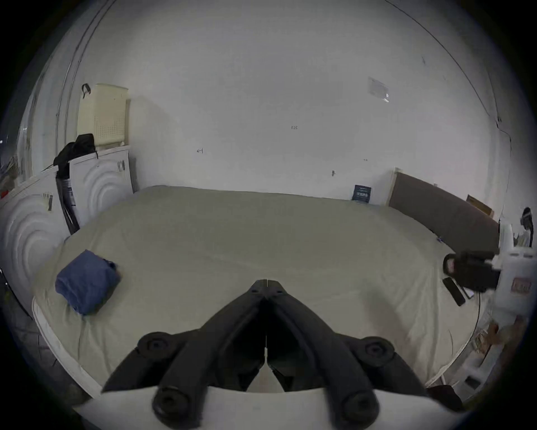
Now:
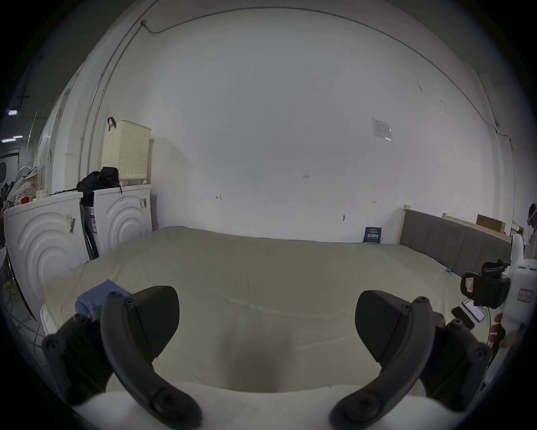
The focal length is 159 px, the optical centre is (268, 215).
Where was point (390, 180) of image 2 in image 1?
[383, 141]
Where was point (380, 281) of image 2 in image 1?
[372, 240]
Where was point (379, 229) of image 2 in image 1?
[369, 189]
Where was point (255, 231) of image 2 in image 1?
[240, 186]
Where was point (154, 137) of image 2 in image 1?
[131, 96]
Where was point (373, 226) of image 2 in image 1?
[363, 185]
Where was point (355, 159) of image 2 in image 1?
[347, 115]
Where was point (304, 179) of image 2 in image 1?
[293, 131]
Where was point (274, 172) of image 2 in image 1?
[260, 122]
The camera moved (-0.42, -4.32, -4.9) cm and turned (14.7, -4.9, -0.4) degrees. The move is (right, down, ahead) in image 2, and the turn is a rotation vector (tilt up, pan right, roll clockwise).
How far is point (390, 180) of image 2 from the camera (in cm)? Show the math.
Same point in image 1: (383, 141)
Lens distortion: too large to triangulate
Depth by eye ≈ 107.7 cm
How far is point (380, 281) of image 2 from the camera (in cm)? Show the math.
Same point in image 1: (372, 240)
Lens distortion: too large to triangulate
Depth by eye ≈ 55.9 cm
